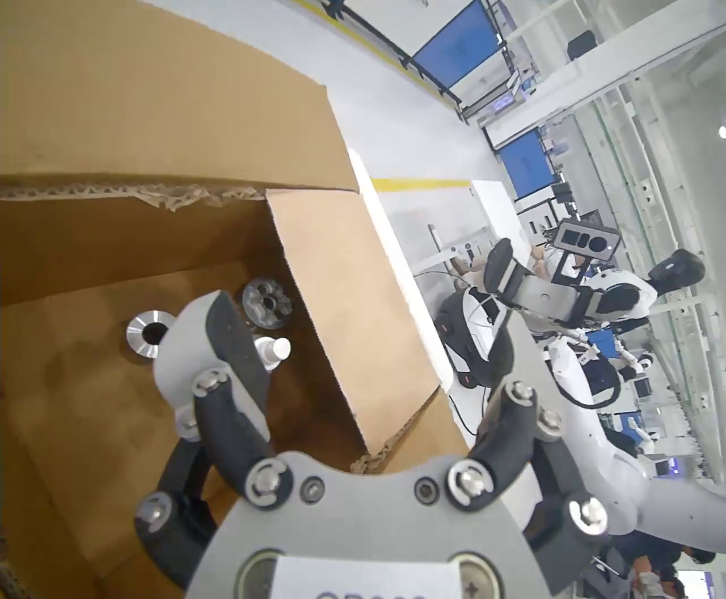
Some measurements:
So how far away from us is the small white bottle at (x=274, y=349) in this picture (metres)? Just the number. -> 0.196
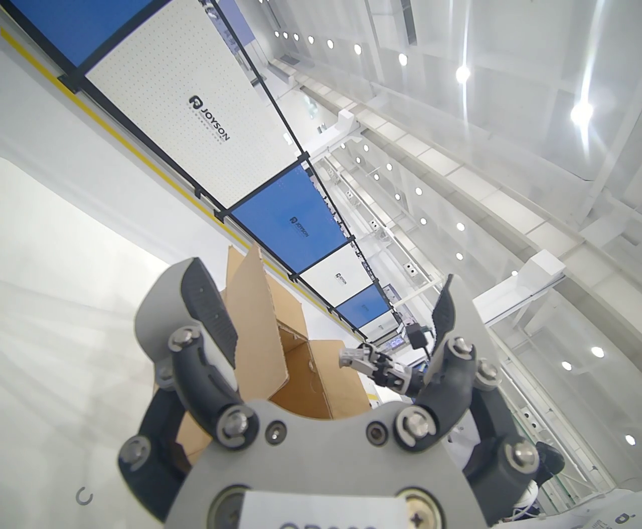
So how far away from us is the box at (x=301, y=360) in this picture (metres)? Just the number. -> 0.607
